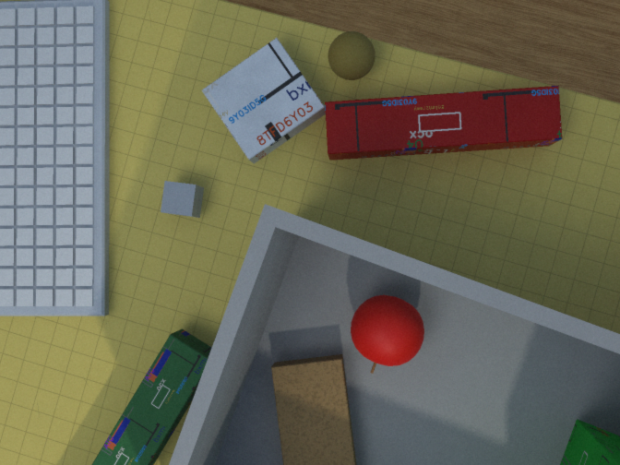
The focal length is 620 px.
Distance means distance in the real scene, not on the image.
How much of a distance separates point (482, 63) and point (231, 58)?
0.930 metres

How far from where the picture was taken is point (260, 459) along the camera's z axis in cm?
57.5

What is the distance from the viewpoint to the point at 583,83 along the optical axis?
135.0 cm

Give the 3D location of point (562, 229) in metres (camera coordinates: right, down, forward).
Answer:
(0.232, -0.003, 0.560)

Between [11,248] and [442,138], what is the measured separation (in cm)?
41.2

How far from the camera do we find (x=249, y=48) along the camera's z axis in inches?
23.19

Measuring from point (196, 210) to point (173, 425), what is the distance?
0.196m

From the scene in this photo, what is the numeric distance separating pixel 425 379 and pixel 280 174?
0.765 ft

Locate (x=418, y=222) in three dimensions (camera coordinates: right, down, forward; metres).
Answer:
(0.101, -0.009, 0.571)

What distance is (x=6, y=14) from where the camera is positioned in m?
0.592

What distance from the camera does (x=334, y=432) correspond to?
54.6 centimetres

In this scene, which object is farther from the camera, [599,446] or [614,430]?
[614,430]

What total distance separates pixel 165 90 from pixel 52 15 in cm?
12.6

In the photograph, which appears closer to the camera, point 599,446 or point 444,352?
point 599,446

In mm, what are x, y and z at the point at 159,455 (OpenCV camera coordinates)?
(-142, 210, 583)

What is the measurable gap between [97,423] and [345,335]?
0.827 ft

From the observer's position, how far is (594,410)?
1.808 ft

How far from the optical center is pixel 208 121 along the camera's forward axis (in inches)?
23.25

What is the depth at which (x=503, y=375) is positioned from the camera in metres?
0.559

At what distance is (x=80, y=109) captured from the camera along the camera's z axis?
1.915 feet
